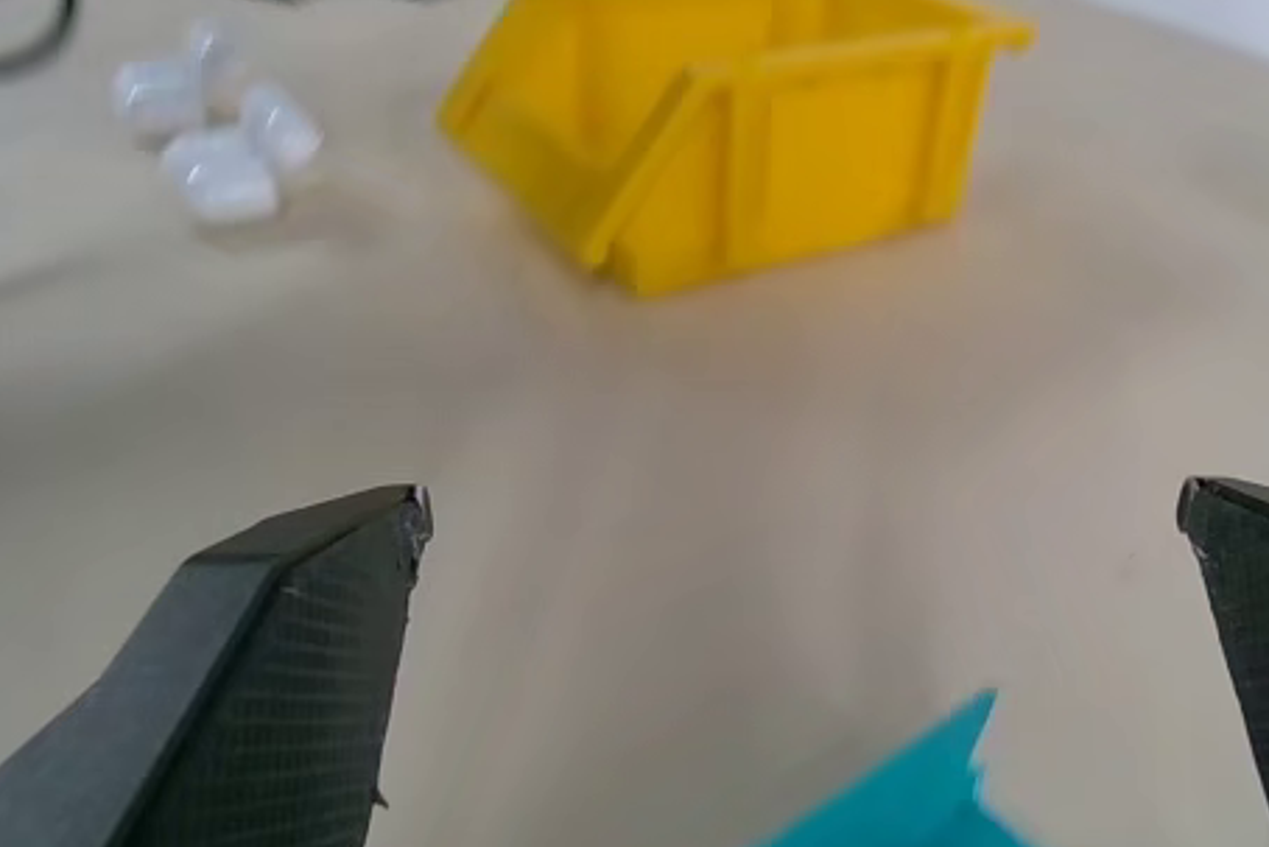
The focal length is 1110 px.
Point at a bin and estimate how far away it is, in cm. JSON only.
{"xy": [730, 113], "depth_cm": 34.7}
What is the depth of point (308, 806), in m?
0.07
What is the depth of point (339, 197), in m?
0.44
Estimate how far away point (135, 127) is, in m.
0.46
